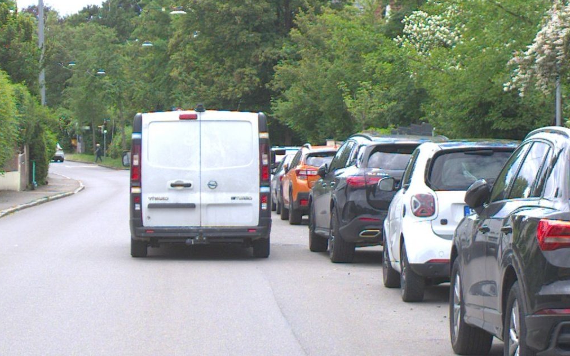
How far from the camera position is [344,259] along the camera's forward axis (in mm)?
24565

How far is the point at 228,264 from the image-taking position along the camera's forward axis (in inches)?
917

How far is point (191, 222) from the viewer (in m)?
24.3

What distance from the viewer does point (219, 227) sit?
2422 cm

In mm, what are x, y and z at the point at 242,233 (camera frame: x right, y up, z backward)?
(-538, -689, -24239)

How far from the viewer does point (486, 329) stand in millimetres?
13384

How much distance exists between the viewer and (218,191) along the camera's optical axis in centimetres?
2430

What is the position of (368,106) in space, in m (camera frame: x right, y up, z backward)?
(3.19, 2.69, -73.86)

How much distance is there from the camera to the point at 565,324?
1045 centimetres

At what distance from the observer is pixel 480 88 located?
34103mm

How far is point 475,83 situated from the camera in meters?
33.0
